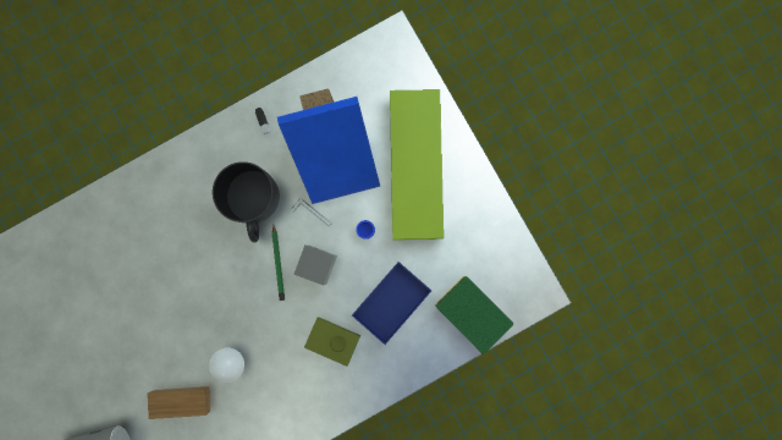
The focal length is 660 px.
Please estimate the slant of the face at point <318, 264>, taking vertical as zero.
90 deg
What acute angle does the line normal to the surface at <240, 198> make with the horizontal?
90 deg
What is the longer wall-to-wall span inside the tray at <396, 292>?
11.6 centimetres
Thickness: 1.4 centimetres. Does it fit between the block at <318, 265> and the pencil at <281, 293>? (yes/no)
Yes
